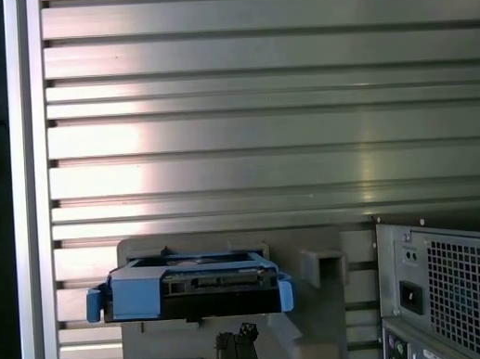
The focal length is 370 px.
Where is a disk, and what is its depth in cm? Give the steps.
Location: (189, 289)
Endpoints: (88, 291), (292, 284)
Span in the image = √((292 − 88)² + (291 − 284)²) = 204 px
Actual span ≈ 11.1 cm
Distance from the camera = focal length × actual span ÷ span in the image = 370 × 11.1 ÷ 204 = 20.1 cm
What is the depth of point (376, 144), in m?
0.368
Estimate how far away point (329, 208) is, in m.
0.367
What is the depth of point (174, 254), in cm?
35.0
